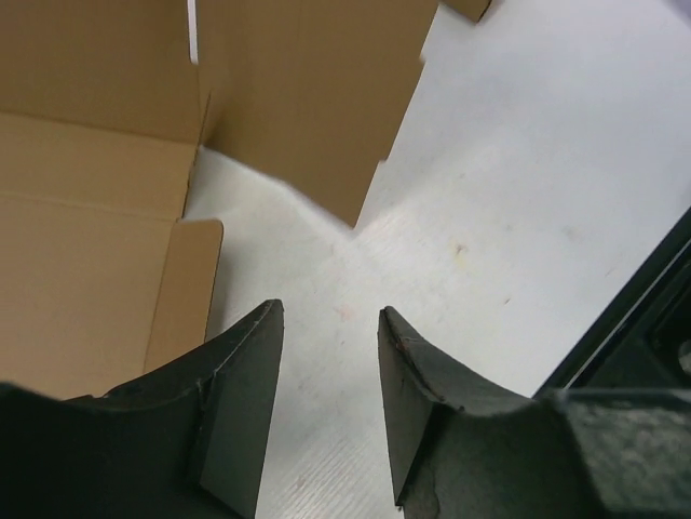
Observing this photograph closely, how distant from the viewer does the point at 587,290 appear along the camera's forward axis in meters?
0.323

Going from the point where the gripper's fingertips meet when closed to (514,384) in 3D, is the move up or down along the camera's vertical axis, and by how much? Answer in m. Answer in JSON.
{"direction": "down", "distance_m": 0.064}

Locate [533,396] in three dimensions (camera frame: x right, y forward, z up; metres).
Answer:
(0.129, 0.284, -0.089)

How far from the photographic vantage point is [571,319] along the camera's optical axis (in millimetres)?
311

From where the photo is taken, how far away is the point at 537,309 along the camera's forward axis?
0.308m

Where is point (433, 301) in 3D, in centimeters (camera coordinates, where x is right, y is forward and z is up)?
(6.2, 29.2, -2.5)

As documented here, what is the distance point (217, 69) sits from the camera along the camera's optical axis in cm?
23.5

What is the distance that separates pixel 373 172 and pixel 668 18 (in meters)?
0.453

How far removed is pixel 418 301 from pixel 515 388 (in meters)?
0.088

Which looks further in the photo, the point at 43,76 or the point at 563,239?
the point at 563,239

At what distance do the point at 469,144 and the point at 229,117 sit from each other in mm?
191

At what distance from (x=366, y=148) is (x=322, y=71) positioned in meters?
0.046

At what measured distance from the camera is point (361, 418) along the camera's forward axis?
0.257m

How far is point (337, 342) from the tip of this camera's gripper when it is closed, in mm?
124

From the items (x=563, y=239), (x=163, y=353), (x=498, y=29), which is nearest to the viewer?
(x=163, y=353)

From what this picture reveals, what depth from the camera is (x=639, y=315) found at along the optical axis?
32.8cm

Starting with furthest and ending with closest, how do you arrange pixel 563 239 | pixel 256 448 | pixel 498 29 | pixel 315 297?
pixel 498 29 → pixel 563 239 → pixel 315 297 → pixel 256 448

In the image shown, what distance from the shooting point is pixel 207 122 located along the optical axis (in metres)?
0.268

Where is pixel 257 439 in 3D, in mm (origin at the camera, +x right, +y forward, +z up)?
(-23, 114, -47)

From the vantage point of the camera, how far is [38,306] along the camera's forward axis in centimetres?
23.9

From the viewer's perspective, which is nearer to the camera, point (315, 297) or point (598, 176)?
point (315, 297)

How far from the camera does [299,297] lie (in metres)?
0.273

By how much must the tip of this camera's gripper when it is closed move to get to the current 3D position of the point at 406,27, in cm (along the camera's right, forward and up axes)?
(3.2, 3.0, 11.8)

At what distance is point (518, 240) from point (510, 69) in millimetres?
169

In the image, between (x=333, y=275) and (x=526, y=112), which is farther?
(x=526, y=112)

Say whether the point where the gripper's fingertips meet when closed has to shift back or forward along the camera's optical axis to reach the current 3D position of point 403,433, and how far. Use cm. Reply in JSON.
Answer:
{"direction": "back", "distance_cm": 6.4}

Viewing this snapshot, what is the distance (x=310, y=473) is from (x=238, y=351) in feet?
0.576
